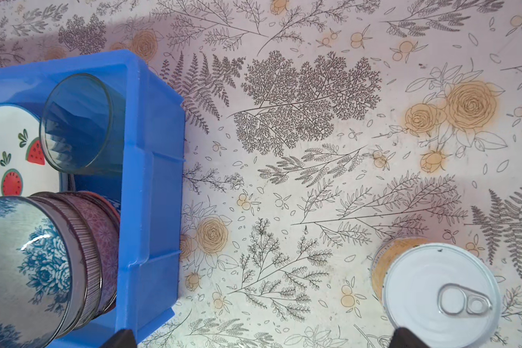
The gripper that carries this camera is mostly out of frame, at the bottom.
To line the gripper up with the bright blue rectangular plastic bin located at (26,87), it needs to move 24.5 centimeters left.
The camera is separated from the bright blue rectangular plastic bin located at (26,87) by 27.6 centimeters.
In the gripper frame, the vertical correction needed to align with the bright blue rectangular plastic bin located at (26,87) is 5.9 centimeters up.
